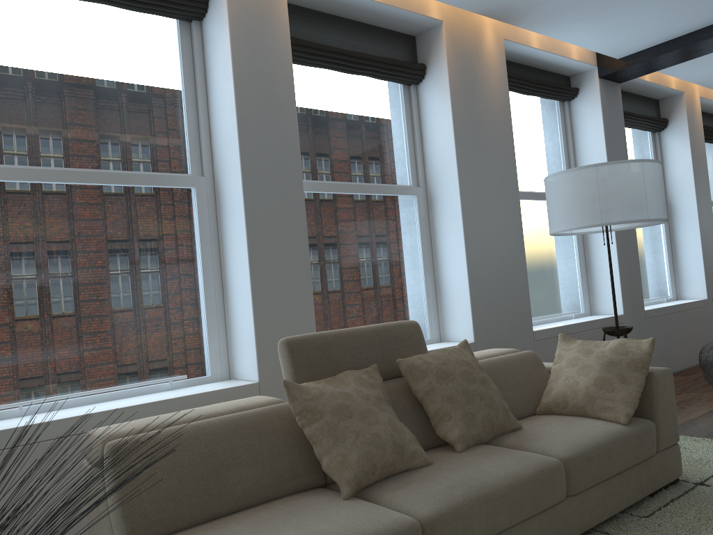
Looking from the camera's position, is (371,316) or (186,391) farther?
(371,316)

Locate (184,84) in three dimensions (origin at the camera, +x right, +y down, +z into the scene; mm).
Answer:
(-991, -1055, 3563)

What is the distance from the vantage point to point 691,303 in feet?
21.5

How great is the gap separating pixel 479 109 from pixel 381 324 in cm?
238

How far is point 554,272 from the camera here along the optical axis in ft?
18.5

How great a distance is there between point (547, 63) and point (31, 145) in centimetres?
436

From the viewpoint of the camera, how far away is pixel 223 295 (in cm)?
356

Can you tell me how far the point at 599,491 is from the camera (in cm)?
260

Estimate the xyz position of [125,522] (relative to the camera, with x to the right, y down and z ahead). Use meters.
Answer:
(-0.72, 0.79, 1.92)

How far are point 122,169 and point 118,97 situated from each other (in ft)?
1.28

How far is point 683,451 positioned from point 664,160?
15.0 ft

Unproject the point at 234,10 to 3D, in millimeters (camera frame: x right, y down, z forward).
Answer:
(-668, -1414, 3393)

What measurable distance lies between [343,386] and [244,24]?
2.12 m

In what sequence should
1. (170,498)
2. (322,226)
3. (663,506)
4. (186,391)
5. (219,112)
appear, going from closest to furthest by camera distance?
(170,498) → (663,506) → (186,391) → (219,112) → (322,226)

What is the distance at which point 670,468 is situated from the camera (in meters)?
2.99

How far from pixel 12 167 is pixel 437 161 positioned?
9.17 feet

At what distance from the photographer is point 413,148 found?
468 cm

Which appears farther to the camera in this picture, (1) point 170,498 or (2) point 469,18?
(2) point 469,18

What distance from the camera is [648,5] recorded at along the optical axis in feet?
14.8

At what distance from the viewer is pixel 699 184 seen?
6960 millimetres

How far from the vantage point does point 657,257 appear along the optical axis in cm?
690

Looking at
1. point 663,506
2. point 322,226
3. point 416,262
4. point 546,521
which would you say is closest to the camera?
point 546,521

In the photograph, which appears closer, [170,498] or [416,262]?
[170,498]
